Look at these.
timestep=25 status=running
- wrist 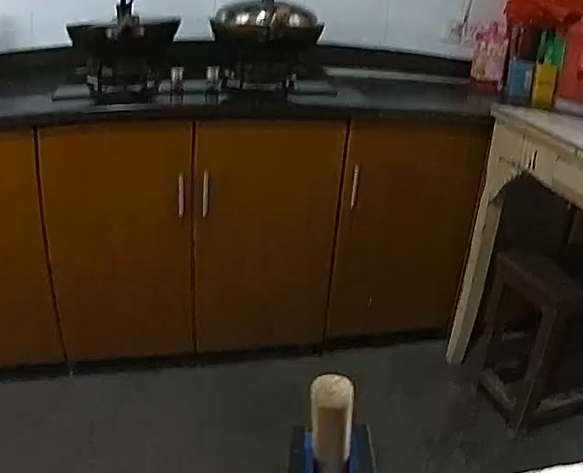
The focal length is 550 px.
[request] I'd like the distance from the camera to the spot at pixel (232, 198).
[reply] Approximately 1.37 metres.
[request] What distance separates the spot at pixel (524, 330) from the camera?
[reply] Approximately 1.61 metres.
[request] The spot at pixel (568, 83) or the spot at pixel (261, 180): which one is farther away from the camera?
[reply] The spot at pixel (568, 83).
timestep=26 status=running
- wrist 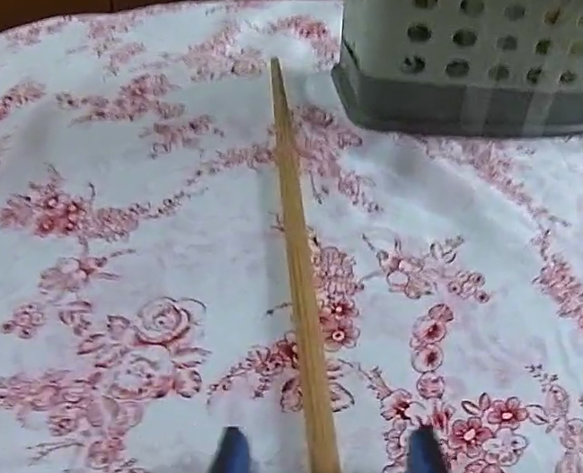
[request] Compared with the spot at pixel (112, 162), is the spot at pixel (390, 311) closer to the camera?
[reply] Yep.
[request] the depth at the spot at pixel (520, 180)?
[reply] Approximately 0.21 metres.
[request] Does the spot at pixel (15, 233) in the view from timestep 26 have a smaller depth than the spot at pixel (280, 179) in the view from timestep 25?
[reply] Yep.
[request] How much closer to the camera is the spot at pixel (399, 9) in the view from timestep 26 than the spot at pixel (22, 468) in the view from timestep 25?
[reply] 0.94 metres.
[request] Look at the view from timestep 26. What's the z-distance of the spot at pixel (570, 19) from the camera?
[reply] Approximately 0.19 metres.
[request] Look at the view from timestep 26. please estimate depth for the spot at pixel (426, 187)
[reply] Approximately 0.20 metres.
